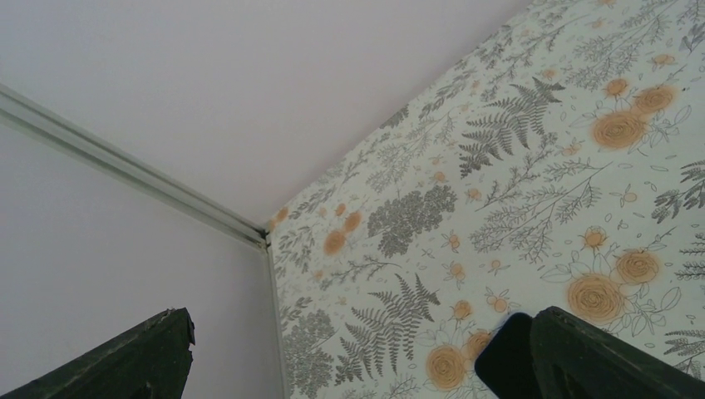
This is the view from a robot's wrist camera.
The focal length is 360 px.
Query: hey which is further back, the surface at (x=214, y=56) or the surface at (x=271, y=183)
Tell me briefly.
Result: The surface at (x=271, y=183) lies farther out.
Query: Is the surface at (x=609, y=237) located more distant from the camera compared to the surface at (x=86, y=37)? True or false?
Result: false
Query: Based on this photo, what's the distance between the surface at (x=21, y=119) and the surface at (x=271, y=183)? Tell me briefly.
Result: About 13.2 in, straight-line.
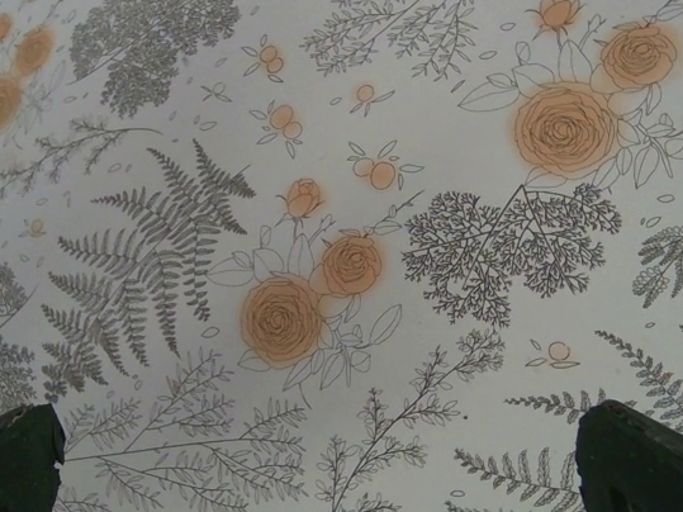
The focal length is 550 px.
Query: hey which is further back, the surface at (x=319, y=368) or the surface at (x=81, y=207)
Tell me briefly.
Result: The surface at (x=81, y=207) lies farther out.
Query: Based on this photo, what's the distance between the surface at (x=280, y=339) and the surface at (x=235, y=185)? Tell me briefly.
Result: About 3.1 in, straight-line.
